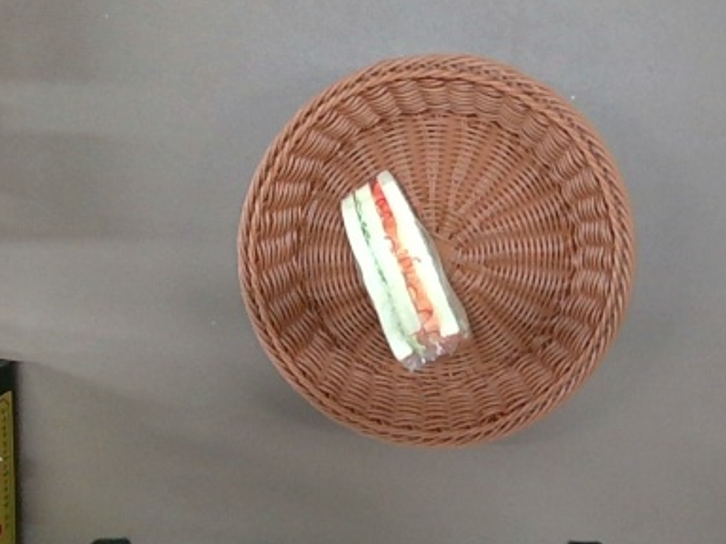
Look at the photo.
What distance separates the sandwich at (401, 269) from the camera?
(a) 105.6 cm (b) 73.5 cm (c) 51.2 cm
c
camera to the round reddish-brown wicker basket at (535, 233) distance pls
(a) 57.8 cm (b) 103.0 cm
a
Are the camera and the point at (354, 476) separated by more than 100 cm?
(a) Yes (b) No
b
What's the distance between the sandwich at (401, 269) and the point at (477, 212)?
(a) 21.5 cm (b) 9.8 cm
b
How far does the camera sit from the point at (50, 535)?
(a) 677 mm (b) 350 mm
a
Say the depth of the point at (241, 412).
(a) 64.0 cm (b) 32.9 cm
a
